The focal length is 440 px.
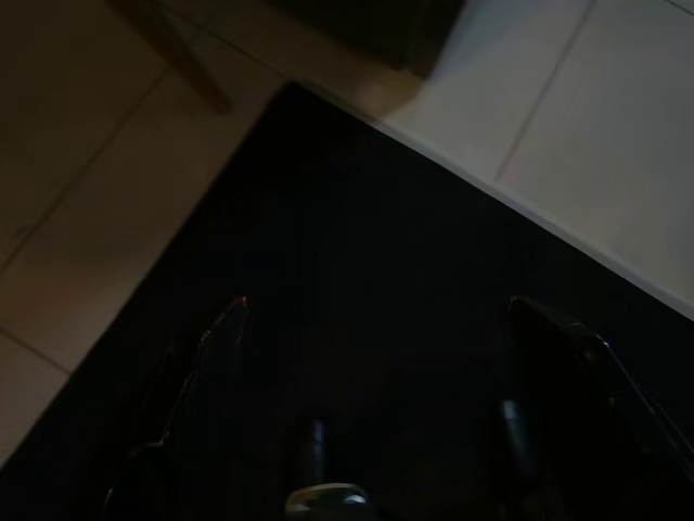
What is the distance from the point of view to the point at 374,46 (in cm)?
77.9

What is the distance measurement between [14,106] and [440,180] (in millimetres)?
764

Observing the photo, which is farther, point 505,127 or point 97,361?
point 505,127

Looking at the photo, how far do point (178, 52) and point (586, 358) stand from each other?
67.2 centimetres

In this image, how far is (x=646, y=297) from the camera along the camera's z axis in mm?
742

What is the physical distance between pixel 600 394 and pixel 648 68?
1054 millimetres

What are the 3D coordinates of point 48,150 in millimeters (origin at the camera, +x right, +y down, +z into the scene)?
(-529, -189, 754)

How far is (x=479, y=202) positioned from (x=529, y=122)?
20.0cm

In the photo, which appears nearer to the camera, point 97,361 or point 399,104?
point 97,361

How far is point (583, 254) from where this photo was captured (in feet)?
2.47

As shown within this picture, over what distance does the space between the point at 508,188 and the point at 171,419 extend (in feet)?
2.57

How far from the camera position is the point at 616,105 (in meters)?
0.85

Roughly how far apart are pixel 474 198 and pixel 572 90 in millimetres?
317

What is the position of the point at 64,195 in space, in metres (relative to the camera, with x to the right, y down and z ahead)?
(-0.480, -0.106, 0.723)

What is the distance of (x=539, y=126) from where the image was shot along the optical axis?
820 mm

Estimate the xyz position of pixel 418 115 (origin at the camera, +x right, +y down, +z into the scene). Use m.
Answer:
(0.115, -0.262, 0.804)

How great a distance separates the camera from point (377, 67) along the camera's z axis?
823 mm

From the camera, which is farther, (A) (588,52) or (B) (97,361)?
(A) (588,52)

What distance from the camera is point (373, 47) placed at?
0.78m

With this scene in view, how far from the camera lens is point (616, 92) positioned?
0.86 metres

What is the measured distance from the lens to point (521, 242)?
749 millimetres
